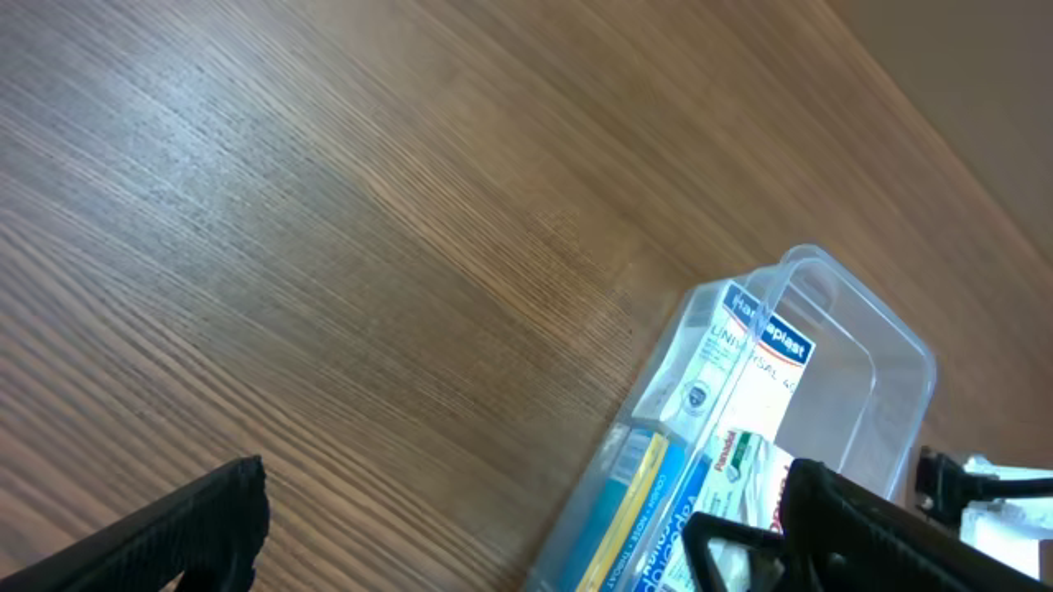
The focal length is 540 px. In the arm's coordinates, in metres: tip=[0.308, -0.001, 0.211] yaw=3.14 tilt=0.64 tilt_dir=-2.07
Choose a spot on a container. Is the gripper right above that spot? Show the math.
Container: pixel (861, 397)
Where the gripper would land: (394, 392)
Gap right in the image: about 0.291 m
Gap up in the image: about -0.005 m
Image right, in the arm's axes = (cos(yaw), sin(yaw)) = (cos(3.14), sin(3.14)) = (-1.000, 0.002)
Image up, in the arm's axes = (-sin(yaw), cos(yaw)) = (-0.002, -1.000)
Move = gap right * image right + gap up * image up = 0.291 * (-1.000, 0.002) + (-0.005) * (-0.002, -1.000) = (-0.291, 0.006) m
Goal = tip + move = (0.308, -0.001) + (-0.291, 0.006) = (0.017, 0.005) m
Distance to move = sqrt((-0.291)^2 + 0.006^2) = 0.291 m
Lined up (within 0.02 m)? 0.291 >= 0.02, so no
